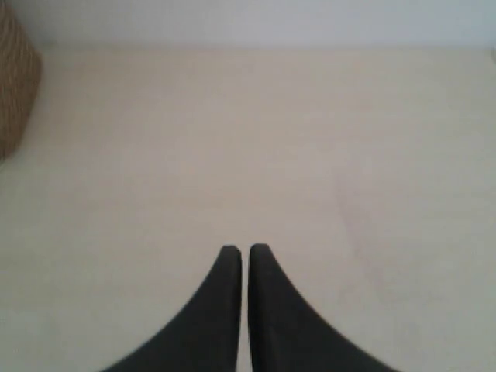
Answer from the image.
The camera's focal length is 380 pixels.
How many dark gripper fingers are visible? Two
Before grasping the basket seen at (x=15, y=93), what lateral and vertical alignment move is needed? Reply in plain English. The end effector points straight at the basket seen at (x=15, y=93) after shifting 222 mm to the left and 11 mm up.
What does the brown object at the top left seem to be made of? Woven wicker
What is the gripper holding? Nothing
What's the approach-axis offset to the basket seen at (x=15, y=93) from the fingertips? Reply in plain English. Along where the gripper points, the separation between its tips and the basket seen at (x=15, y=93) is 281 mm.
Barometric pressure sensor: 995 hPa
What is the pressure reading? The barometric pressure sensor reads 995 hPa.
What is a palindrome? A palindrome is a word or phrase that reads the same forwards and backwards.
